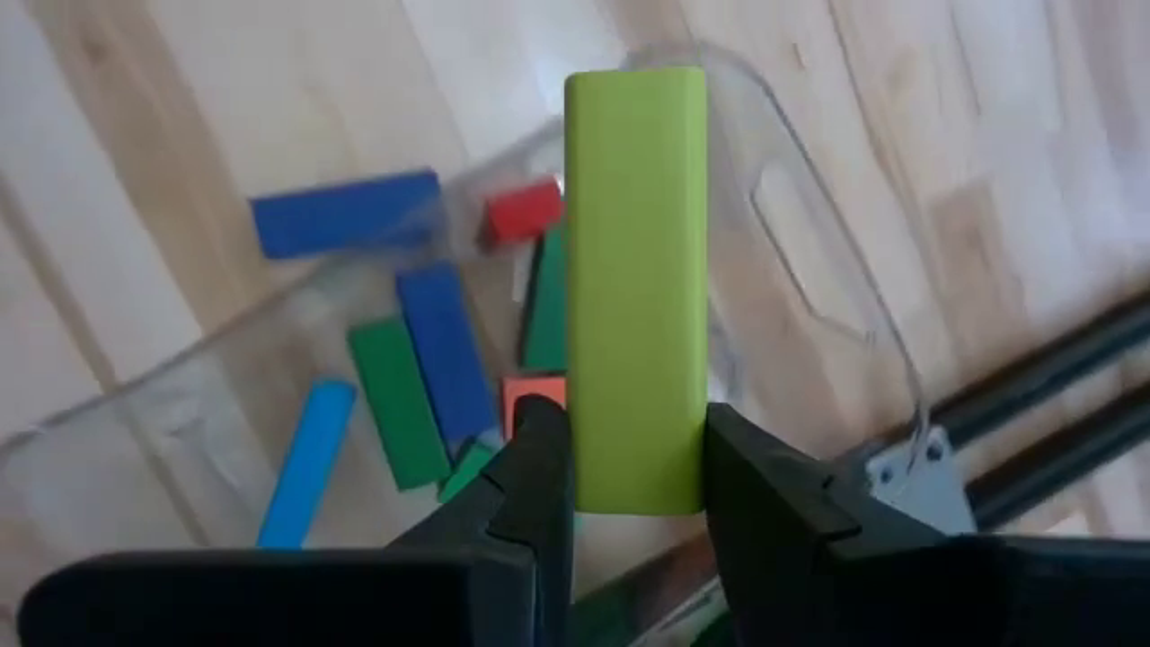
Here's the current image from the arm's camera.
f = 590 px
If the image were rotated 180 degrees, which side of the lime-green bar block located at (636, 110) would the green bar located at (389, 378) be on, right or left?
right
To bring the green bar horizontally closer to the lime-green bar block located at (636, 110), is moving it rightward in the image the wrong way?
no
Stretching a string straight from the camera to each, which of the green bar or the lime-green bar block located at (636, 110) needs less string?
the lime-green bar block
